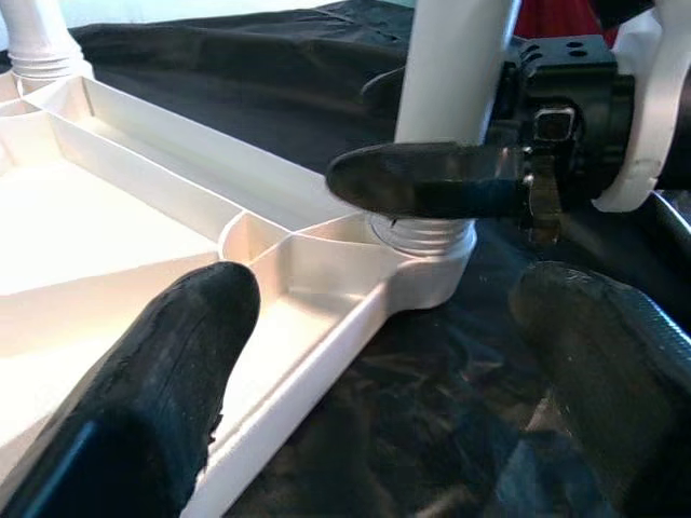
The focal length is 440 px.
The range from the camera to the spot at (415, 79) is 177 millimetres.
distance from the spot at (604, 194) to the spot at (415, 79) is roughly 84 millimetres
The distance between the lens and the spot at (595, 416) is 73 millimetres.
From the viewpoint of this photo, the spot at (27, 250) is 229 millimetres away.
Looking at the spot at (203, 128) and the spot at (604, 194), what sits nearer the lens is the spot at (604, 194).
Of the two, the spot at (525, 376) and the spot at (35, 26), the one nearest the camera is the spot at (525, 376).
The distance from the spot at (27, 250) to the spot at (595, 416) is 260 millimetres.
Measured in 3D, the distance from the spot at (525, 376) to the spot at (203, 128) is 232 millimetres.
